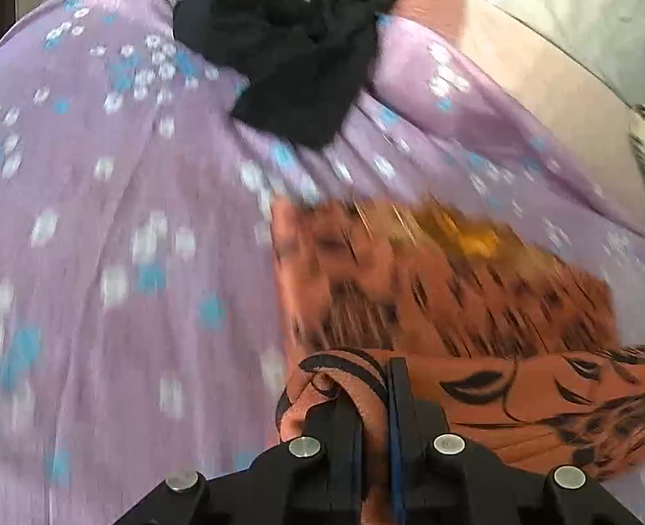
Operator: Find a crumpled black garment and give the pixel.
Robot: <292, 39>
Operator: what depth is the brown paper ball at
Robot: Not in frame.
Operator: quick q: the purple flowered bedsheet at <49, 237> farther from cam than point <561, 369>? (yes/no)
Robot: Yes.
